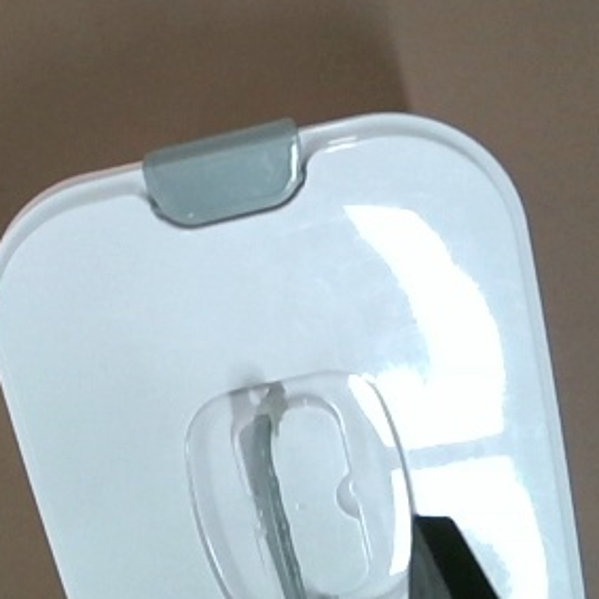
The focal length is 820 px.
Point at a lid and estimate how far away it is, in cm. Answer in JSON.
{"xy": [267, 339], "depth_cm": 35.4}
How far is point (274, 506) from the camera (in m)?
0.37
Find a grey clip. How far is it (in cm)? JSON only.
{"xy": [240, 174], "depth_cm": 33.4}
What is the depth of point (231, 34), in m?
0.48
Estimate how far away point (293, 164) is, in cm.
33.3
